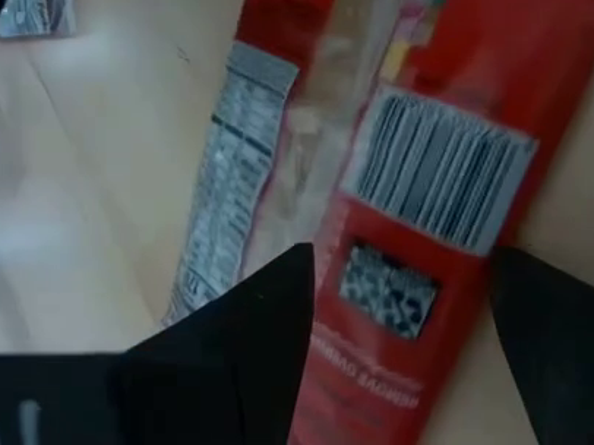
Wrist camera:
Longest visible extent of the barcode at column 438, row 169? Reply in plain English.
I make the barcode at column 438, row 169 about 41 millimeters.
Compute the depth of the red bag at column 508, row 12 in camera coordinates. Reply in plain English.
About 101 millimeters from the camera.
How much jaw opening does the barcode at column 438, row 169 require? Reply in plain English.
29 millimeters or so.
